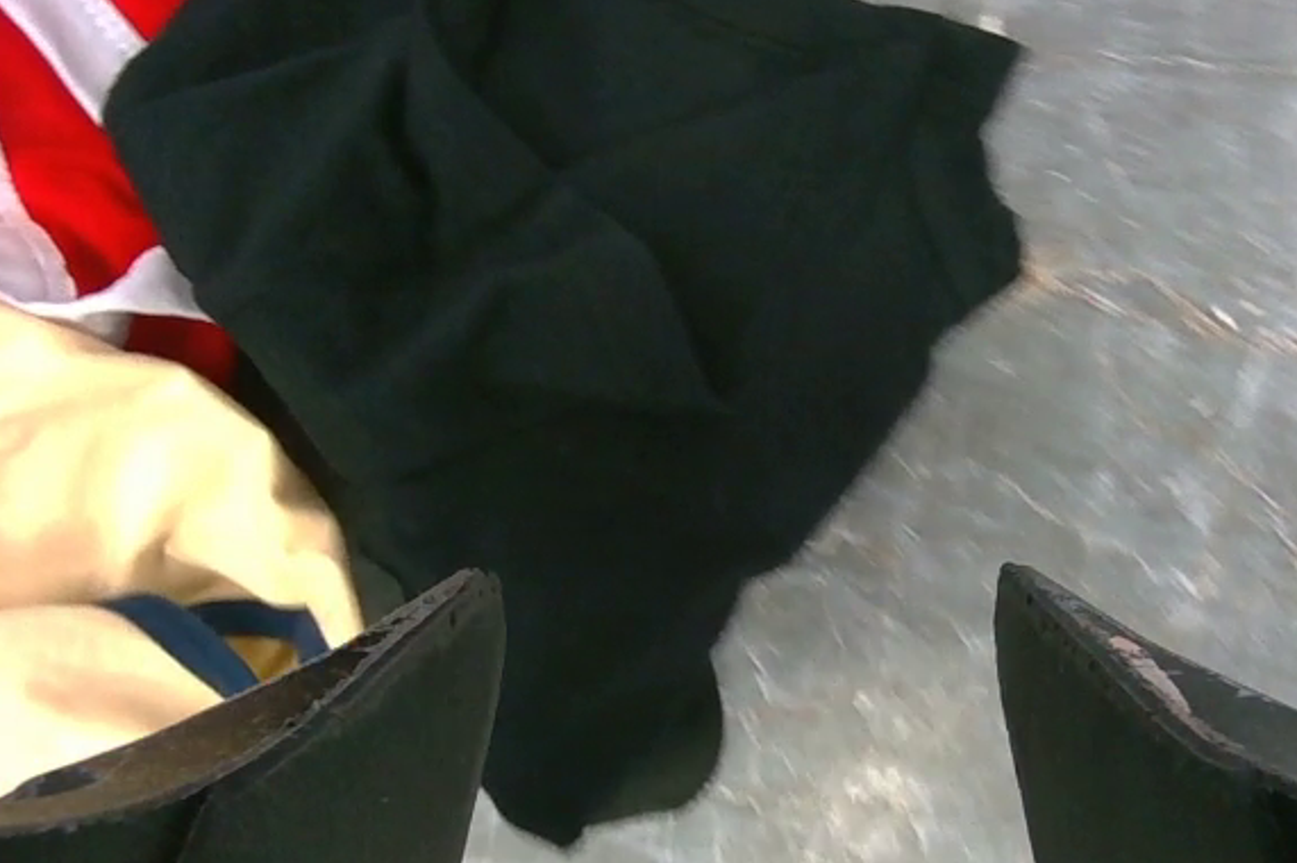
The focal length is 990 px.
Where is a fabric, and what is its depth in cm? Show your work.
Position in the image: (559, 171)
Edge pixels: (163, 32), (843, 487)
Span in the image = sqrt((843 - 163)^2 + (487 - 32)^2) = 818 px
True span ≈ 16.3 cm
Depth = focal length * true span / span in the image = 990 * 16.3 / 818 = 19.7 cm
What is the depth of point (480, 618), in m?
0.136
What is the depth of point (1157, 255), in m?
0.231
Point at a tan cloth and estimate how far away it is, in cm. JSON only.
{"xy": [144, 491], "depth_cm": 18.3}
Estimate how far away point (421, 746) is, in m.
0.111
